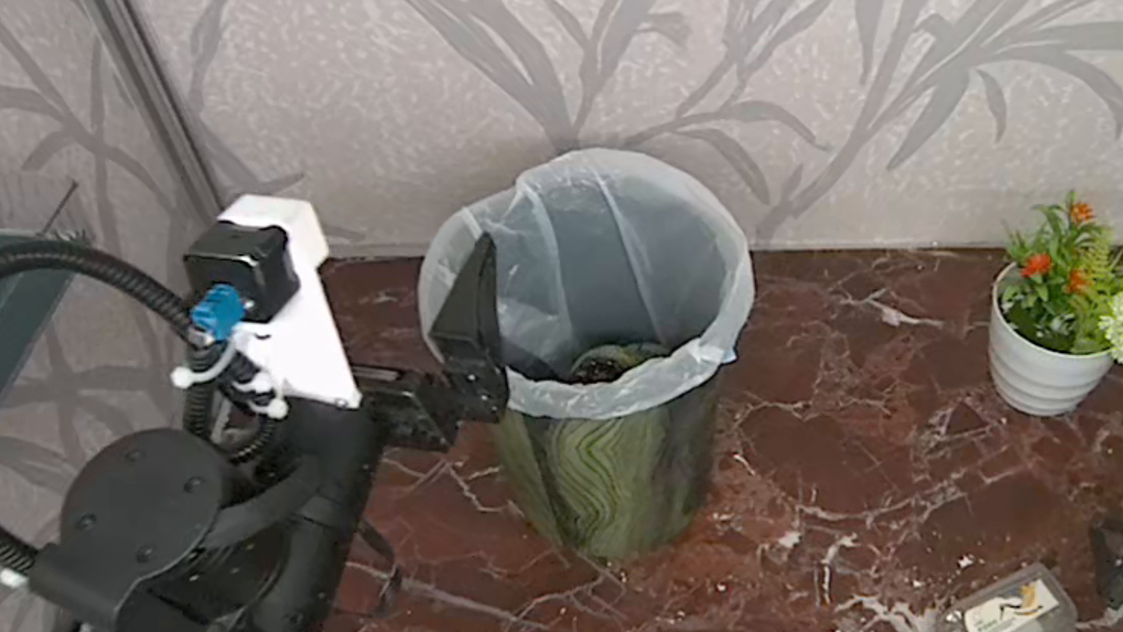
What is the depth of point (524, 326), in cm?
99.6
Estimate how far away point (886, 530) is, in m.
1.01
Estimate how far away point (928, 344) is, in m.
1.16
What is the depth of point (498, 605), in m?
0.97
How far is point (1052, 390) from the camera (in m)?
1.04
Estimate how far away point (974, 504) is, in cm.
103.2
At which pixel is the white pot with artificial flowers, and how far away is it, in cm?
(1068, 303), 99.5 cm
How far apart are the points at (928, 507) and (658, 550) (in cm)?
25.1
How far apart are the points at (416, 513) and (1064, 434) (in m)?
0.62
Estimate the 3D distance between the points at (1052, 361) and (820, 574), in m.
0.28
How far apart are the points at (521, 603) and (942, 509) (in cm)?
38.8
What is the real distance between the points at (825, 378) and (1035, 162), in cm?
33.1
